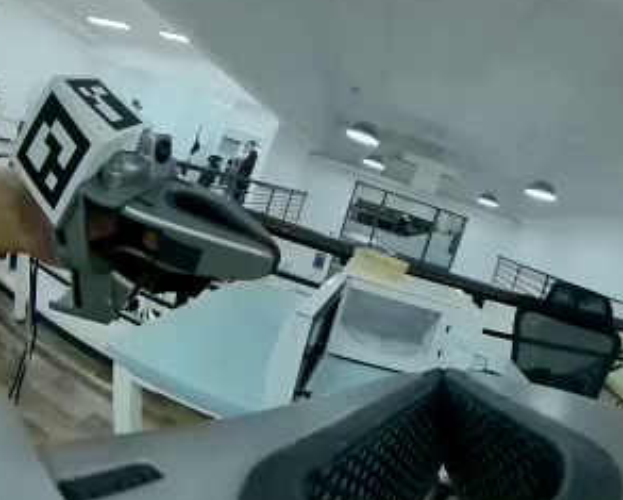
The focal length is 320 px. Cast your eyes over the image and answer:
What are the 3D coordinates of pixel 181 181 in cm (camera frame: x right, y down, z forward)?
(-10.1, -4.9, 25.9)

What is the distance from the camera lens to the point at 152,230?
0.692 ft

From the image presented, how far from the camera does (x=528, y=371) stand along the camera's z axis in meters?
1.20

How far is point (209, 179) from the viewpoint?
5.10 meters

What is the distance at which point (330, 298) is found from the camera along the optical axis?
2.640ft

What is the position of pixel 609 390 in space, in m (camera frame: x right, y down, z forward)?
(1.316, 0.746, 1.036)

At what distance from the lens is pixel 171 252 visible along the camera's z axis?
219mm

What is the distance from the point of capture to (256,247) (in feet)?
0.71

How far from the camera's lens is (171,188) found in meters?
0.24

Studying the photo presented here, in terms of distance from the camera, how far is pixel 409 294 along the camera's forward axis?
921mm

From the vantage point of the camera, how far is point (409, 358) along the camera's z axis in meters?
1.02

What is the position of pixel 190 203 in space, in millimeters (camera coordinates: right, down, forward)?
(-90, -32, 249)
